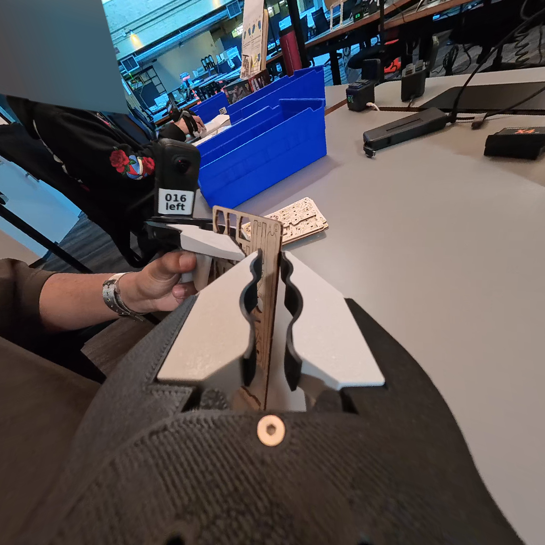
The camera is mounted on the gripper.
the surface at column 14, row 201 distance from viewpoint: 3215 mm
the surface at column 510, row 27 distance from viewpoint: 1237 mm
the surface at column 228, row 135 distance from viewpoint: 585 mm
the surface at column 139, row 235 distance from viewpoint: 1066 mm
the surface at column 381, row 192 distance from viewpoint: 348 mm
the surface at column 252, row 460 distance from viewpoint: 45 mm
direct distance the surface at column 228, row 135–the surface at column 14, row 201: 4442 mm
